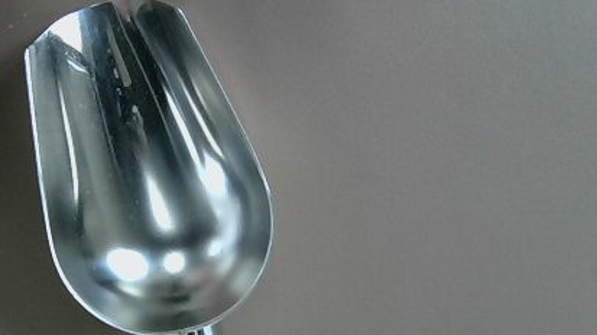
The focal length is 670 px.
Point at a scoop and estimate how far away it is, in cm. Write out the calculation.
Pixel: (155, 189)
Edges: (61, 277), (271, 243)
Span in pixels = √((271 - 61)² + (277 - 243)²) = 213 px
Physical span ≈ 9.2 cm
Depth = focal length × physical span / span in pixels = 670 × 9.2 / 213 = 28.9 cm
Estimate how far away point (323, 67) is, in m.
0.313
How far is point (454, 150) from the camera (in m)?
0.328
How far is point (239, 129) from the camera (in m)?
0.286
